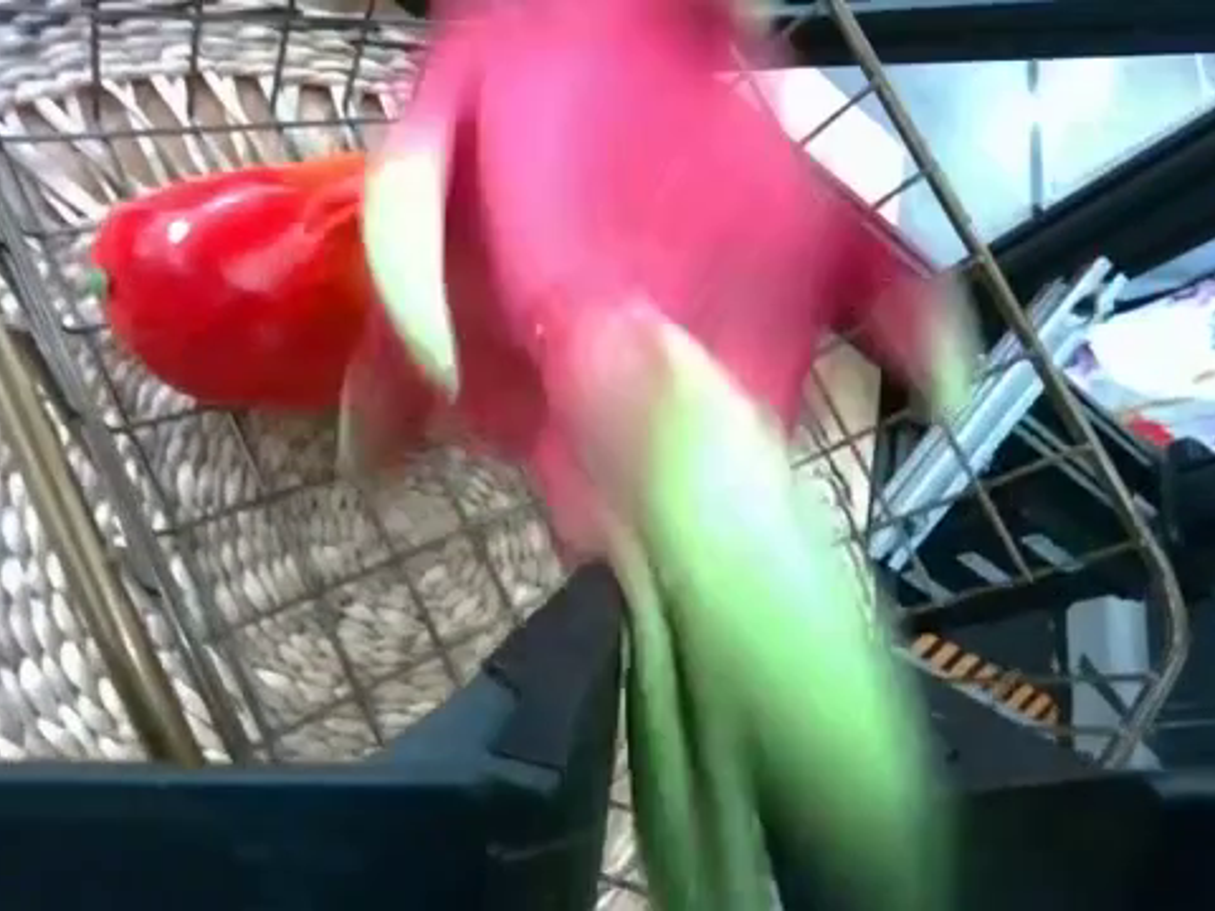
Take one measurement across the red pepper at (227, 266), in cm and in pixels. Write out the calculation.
Real span ≈ 5.5 cm
Opposite edges: (225, 173), (231, 406)
Apparent span = √((231 - 225)² + (406 - 173)²) = 233 px
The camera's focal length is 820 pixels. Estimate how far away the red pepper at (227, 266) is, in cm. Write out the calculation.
Depth = focal length · real span / apparent span = 820 · 5.5 / 233 = 19.4 cm
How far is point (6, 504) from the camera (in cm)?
18.7
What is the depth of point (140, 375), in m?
0.21
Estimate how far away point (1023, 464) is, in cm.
40.9
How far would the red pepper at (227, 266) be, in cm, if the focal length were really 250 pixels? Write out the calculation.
Depth = focal length · real span / apparent span = 250 · 5.5 / 233 = 5.9 cm
